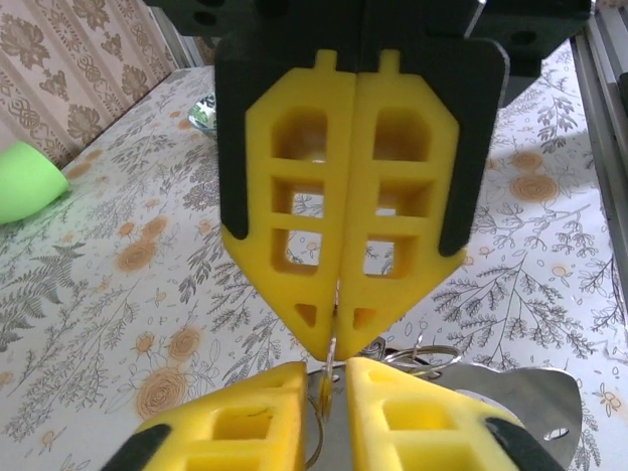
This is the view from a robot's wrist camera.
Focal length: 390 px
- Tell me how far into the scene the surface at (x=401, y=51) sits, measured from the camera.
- It's about 2.7 inches away.
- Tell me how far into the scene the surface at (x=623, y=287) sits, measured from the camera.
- It's about 10.6 inches away.
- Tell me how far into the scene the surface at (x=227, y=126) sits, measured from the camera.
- It's about 2.9 inches away.
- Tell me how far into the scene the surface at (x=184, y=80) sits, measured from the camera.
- It's about 30.0 inches away.
